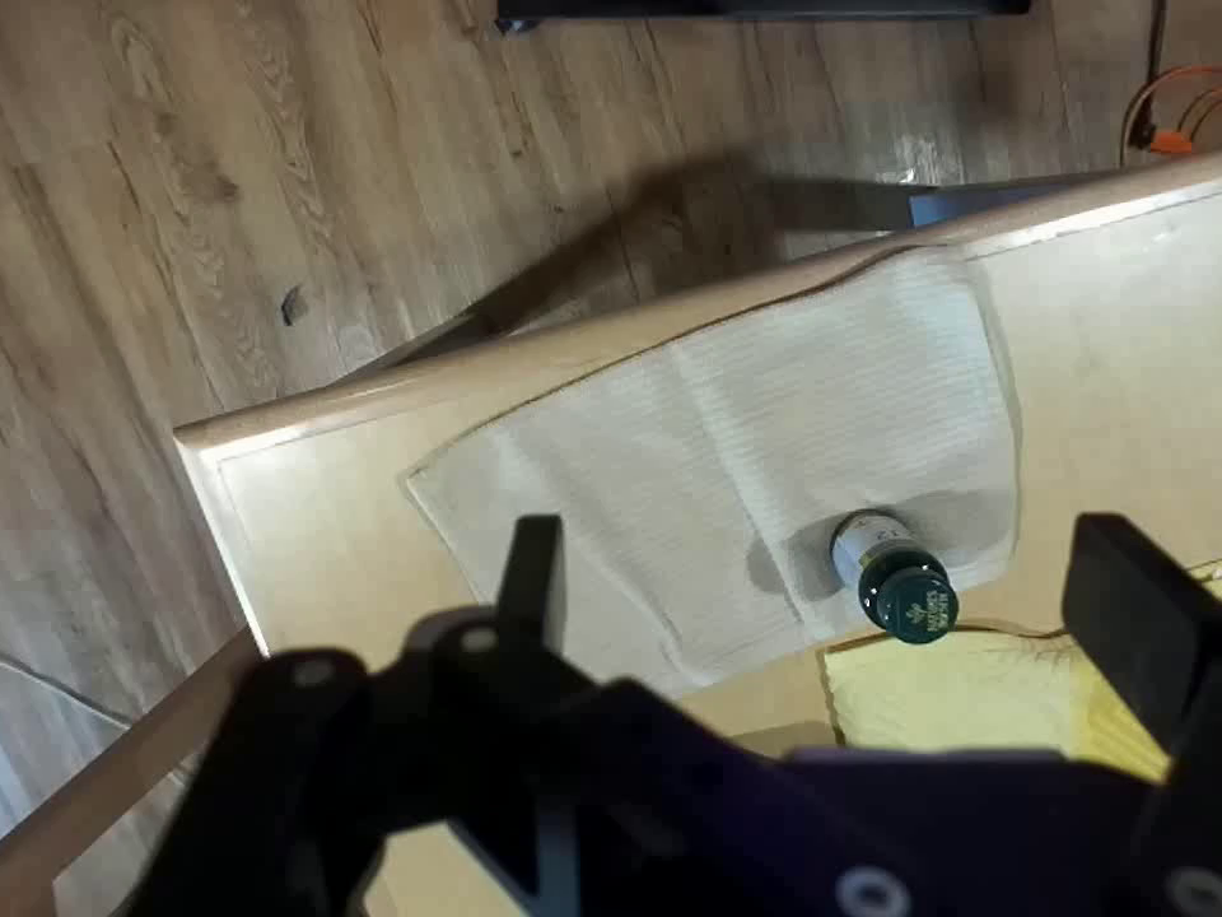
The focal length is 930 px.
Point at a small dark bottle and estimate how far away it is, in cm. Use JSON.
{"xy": [892, 576], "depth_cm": 49.8}
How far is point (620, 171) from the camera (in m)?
1.316
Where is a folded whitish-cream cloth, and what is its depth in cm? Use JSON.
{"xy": [744, 473], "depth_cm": 57.5}
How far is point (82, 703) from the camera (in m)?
1.529
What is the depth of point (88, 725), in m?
1.541
